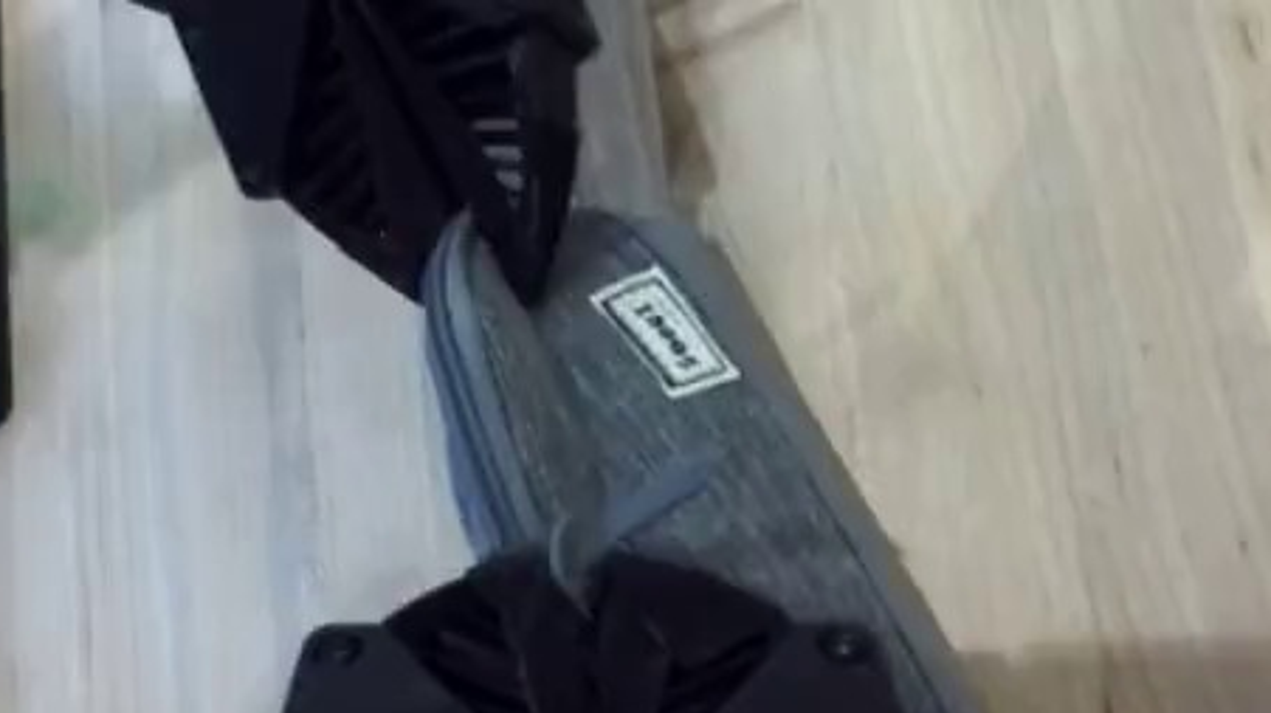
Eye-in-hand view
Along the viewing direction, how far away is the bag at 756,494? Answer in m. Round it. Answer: 0.22 meters from the camera.
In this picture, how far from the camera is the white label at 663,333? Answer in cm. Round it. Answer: Its depth is about 23 centimeters.
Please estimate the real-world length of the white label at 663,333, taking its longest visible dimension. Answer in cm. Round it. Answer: 3 centimeters.
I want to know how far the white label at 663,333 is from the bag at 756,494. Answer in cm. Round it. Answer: It comes to 4 centimeters.
